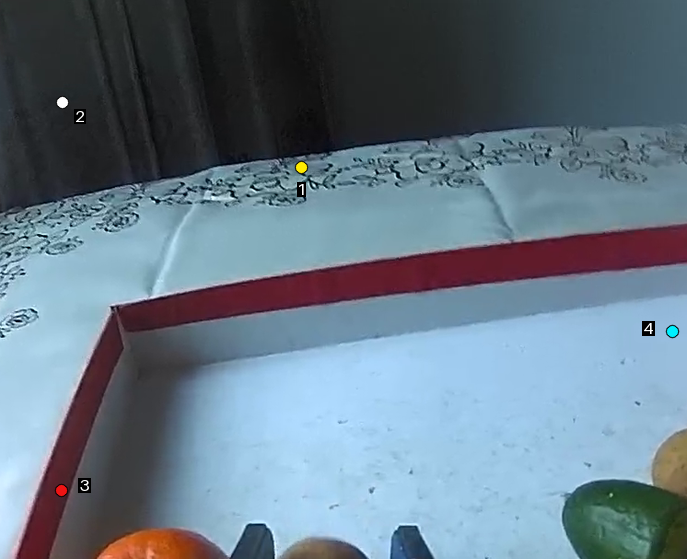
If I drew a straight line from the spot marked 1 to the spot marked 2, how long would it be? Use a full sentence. Taking depth into account, the spot marked 1 and the spot marked 2 are 35.3cm apart.
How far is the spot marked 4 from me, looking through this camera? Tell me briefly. Measured from the camera, the spot marked 4 is 27.3cm away.
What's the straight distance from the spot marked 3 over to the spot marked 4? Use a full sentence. The 3D distance between the spot marked 3 and the spot marked 4 comes to 24.8cm.
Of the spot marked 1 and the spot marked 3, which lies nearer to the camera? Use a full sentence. Depth-wise, of the spot marked 1 and the spot marked 3, the nearer is the spot marked 3.
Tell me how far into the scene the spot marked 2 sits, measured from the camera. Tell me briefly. The camera is separated from the spot marked 2 by 71.6cm.
